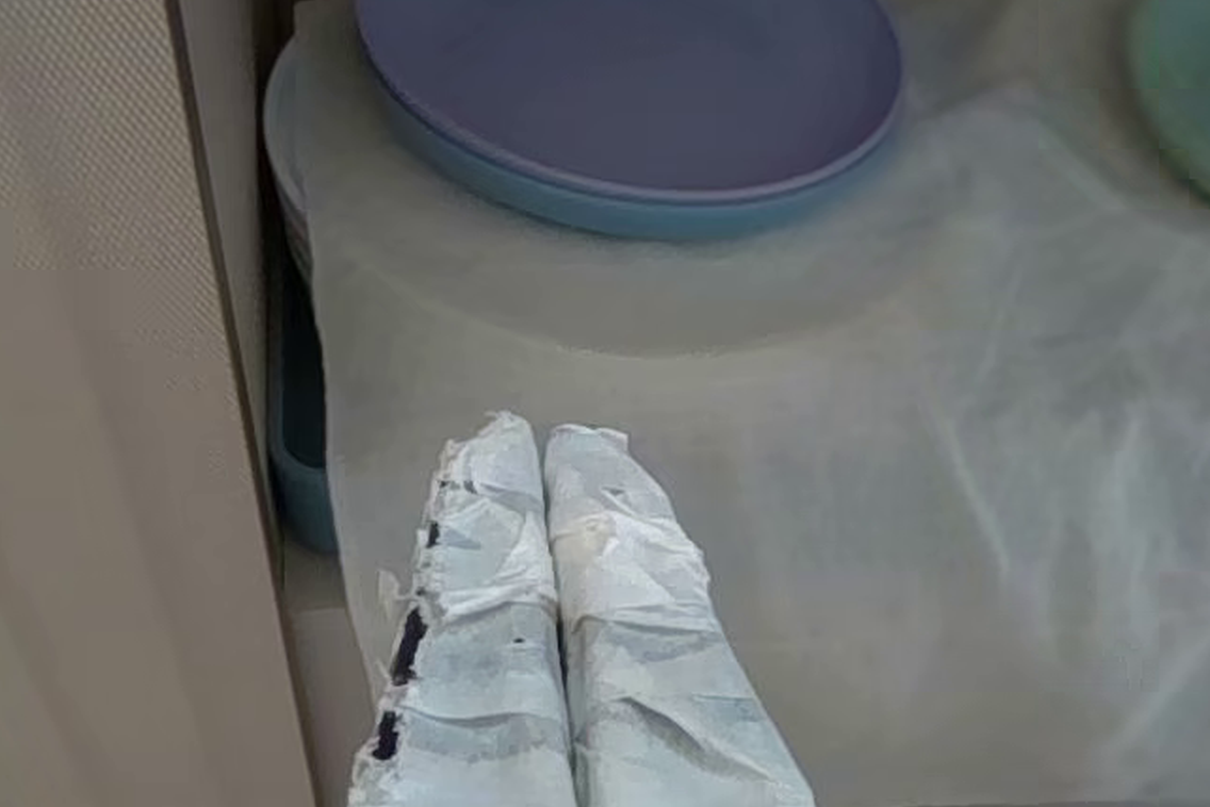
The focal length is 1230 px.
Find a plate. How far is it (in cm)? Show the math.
Pixel: (624, 32)
Edges: (357, 6), (900, 63)
Apparent span = sqrt((900 - 357)^2 + (63 - 6)^2) = 546 px
Actual span ≈ 19.6 cm
Distance = focal length * actual span / apparent span = 1230 * 19.6 / 546 = 44.2 cm
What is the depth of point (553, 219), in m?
0.392
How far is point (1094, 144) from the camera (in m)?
0.438
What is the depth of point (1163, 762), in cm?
46.3
